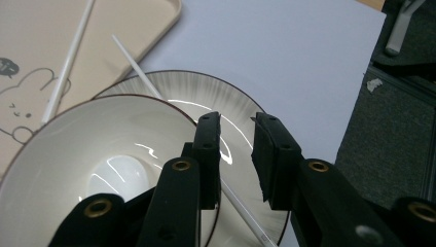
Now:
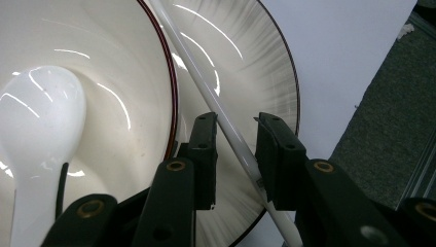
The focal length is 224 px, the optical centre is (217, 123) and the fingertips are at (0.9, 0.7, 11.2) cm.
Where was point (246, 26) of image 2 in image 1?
[247, 116]
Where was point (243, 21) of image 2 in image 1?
[244, 113]
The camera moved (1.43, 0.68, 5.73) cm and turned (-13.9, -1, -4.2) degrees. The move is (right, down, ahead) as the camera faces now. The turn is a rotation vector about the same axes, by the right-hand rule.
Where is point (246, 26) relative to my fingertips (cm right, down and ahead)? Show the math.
Match in image 1: (247, 116)
Lens distortion: small
Without the rotation = (247, 116) rotated by (13.9, 1, 4.2) degrees = (255, 63)
Disparity in y = 63 - 26 = 37 px
Pixels from centre = 63 - 123 = -60 px
Depth = (focal length · move down - pixels from centre · move ahead) / disparity = (224 · 0.68 - (-60) · 5.73) / 37 = (152.32 - (-343.8)) / 37 = 496.12 / 37 = 13.4 cm
Right of the camera = (x - centre x) · depth / focal length = (246 - 217) · 13.4 / 224 = 1.7 cm
Down from the camera = (y - centre y) · depth / focal length = (26 - 123) · 13.4 / 224 = -5.8 cm
Offset = (right, down, depth) - fingertips = (1.7, -5.8, 13.4) - (0.9, 0.7, 11.2) = (0.8, -6.5, 2.2) cm
Is that point where the fingertips would close? no
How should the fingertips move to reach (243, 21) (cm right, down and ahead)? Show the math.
Match in image 1: (244, 113)
Lens distortion: small
Without the rotation = (244, 113) rotated by (13.9, 1, 4.2) degrees = (252, 59)
Disparity in y = 59 - 21 = 38 px
Pixels from centre = 59 - 123 = -64 px
Depth = (focal length · move down - pixels from centre · move ahead) / disparity = (224 · 0.68 - (-64) · 5.73) / 38 = (152.32 - (-366.72)) / 38 = 519.04 / 38 = 13.7 cm
Right of the camera = (x - centre x) · depth / focal length = (243 - 217) · 13.7 / 224 = 1.6 cm
Down from the camera = (y - centre y) · depth / focal length = (21 - 123) · 13.7 / 224 = -6.2 cm
Offset = (right, down, depth) - fingertips = (1.6, -6.2, 13.7) - (0.9, 0.7, 11.2) = (0.7, -6.9, 2.5) cm
Is that point where the fingertips would close? no
